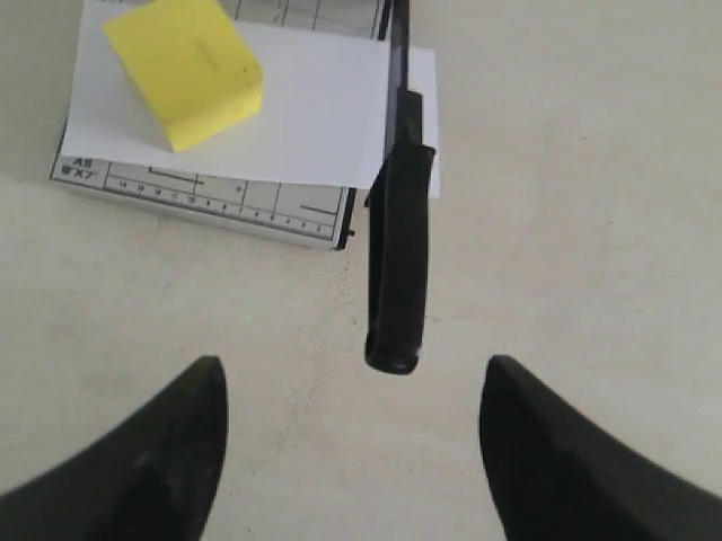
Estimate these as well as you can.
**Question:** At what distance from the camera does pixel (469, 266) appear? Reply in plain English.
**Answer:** The z-distance from the camera to pixel (469, 266) is 0.407 m.

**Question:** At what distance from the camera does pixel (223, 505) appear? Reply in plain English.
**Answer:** The z-distance from the camera to pixel (223, 505) is 0.359 m.

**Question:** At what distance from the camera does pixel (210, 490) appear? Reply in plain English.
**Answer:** The z-distance from the camera to pixel (210, 490) is 0.105 m.

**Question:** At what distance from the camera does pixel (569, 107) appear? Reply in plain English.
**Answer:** The z-distance from the camera to pixel (569, 107) is 0.440 m.

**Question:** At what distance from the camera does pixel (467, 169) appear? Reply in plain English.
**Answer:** The z-distance from the camera to pixel (467, 169) is 0.417 m.

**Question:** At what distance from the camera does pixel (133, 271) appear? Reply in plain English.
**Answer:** The z-distance from the camera to pixel (133, 271) is 0.365 m.

